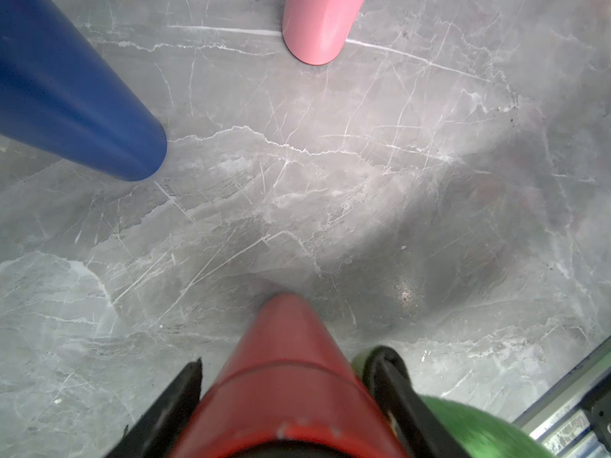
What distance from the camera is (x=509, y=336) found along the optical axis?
0.297 metres

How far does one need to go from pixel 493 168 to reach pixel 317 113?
0.208m

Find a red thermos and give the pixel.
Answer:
(283, 357)

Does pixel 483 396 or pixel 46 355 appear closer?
pixel 46 355

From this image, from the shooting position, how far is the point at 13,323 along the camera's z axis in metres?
0.213

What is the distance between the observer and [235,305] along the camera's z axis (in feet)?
0.810

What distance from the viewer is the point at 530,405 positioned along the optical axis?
302mm

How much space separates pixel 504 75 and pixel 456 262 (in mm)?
208

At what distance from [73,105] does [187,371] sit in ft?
0.445

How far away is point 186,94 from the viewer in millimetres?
242

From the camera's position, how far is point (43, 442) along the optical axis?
8.48 inches

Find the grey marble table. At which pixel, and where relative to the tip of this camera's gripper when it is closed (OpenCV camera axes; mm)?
[336,179], offset (36, -99, 172)

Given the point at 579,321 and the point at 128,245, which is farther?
the point at 579,321

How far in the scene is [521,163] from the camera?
30.4 centimetres

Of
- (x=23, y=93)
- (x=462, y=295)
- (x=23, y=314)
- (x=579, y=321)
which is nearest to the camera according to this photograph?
(x=23, y=93)

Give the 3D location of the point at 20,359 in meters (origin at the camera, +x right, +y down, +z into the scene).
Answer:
(-0.253, 0.109, 0.213)

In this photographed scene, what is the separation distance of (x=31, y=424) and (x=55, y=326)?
83 millimetres

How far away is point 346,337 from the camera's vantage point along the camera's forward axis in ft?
0.873

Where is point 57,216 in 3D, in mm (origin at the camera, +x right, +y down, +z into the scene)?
(-225, -10, 220)
